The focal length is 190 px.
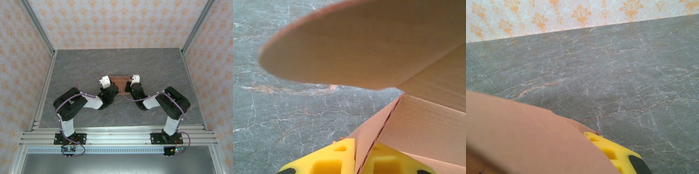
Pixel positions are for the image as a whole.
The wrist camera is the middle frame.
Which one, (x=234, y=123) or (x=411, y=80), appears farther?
(x=234, y=123)

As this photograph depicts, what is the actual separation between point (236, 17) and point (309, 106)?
186mm

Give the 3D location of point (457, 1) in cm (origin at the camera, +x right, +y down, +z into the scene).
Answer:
(2.3, -1.8, 3.9)

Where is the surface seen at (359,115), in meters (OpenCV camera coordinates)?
(0.011, 0.031, 0.213)

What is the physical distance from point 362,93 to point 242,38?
0.171 m

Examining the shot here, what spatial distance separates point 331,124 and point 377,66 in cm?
15.0

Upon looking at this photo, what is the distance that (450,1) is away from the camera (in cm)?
3.9

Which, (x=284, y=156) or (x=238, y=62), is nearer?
(x=284, y=156)

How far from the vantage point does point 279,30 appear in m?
0.278

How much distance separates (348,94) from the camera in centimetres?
22.9

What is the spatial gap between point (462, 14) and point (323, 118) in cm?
17.3

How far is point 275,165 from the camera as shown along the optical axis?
159 millimetres

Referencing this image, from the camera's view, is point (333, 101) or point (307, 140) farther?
point (333, 101)

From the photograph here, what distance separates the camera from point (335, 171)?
0.241ft

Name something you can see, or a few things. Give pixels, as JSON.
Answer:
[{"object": "thin upright card panel", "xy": [374, 127]}]

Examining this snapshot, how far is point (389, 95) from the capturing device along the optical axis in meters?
0.245

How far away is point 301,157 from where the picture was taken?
0.552 ft

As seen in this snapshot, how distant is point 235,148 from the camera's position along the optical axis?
0.160 meters
